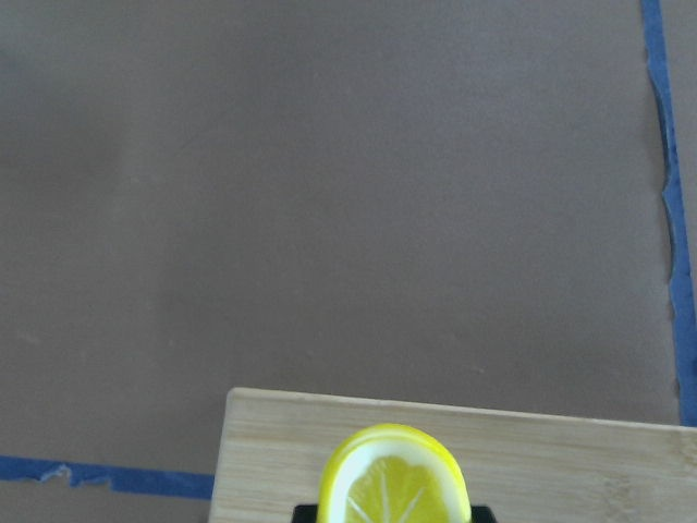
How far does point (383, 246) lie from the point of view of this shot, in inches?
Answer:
approximately 9.6 in
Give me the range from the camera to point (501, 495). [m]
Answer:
approximately 0.194 m
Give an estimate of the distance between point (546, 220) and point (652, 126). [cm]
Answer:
approximately 7.4 cm
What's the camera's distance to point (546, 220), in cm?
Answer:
approximately 24.0 cm
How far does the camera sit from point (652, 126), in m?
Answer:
approximately 0.249 m
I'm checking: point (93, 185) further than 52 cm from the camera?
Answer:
no
